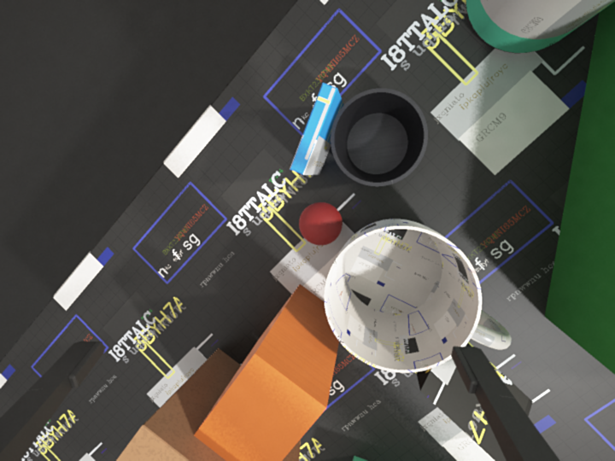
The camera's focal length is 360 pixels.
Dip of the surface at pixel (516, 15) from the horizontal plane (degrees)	90 deg
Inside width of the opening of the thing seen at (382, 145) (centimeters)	5.3 cm
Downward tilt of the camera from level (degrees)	77 deg
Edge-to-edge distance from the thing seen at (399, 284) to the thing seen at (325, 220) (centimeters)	0.8 cm
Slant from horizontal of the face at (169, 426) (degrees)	75 deg
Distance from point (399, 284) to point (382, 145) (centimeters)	10.4 cm
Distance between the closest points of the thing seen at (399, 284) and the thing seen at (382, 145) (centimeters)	2.2 cm
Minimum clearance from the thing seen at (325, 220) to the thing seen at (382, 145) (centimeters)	2.7 cm
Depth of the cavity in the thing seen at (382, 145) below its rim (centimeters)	4.4 cm
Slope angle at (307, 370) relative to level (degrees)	90 deg
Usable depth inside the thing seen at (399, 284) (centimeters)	7.3 cm
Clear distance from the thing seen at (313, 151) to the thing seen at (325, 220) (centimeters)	2.0 cm
